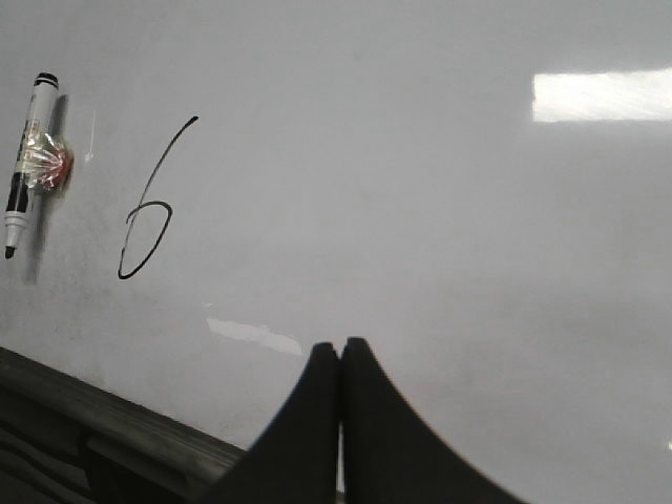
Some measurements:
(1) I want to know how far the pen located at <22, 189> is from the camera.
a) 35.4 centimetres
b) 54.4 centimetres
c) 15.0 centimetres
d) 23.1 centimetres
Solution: a
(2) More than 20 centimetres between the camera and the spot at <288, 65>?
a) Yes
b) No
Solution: a
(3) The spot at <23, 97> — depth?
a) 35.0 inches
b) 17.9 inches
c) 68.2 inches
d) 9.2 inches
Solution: b
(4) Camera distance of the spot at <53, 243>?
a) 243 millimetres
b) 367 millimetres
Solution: b
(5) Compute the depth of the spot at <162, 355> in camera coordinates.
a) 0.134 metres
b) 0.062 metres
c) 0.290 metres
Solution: c
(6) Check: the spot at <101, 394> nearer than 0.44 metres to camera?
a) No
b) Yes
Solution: b
